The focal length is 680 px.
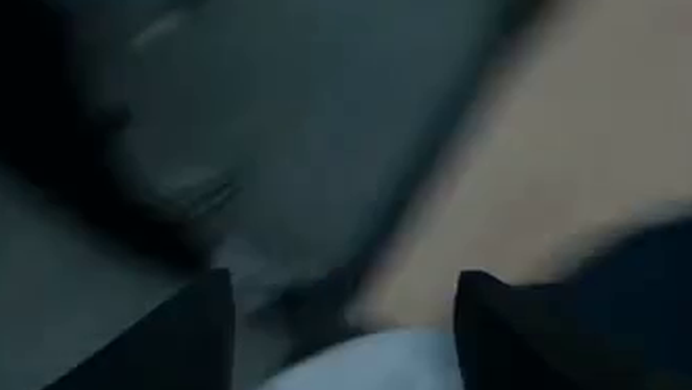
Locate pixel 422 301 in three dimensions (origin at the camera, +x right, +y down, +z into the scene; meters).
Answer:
(0.035, 0.051, 0.329)

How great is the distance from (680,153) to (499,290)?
0.290m

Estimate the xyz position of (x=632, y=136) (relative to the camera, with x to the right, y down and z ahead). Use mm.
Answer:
(144, -30, 357)

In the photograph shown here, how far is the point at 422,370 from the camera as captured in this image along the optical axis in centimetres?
30.5

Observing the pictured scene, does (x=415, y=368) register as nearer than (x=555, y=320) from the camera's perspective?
No

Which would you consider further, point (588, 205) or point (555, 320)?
point (588, 205)

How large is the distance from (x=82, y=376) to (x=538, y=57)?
361mm

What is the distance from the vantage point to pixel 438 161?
0.365 m

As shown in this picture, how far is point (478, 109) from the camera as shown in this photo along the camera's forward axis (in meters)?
0.377

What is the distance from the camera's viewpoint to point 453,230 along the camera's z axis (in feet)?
1.136

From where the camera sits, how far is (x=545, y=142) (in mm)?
362

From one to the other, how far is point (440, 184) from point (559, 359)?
0.285m

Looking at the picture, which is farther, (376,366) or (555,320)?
(376,366)

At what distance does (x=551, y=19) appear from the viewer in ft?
1.310

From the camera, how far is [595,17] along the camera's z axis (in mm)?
396

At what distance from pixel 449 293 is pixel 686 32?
0.198 m

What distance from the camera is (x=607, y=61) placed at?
1.248 feet

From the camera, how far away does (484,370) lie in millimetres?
95

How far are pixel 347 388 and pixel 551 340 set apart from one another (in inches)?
9.33

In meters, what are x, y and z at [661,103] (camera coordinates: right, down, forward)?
(0.162, -0.048, 0.363)
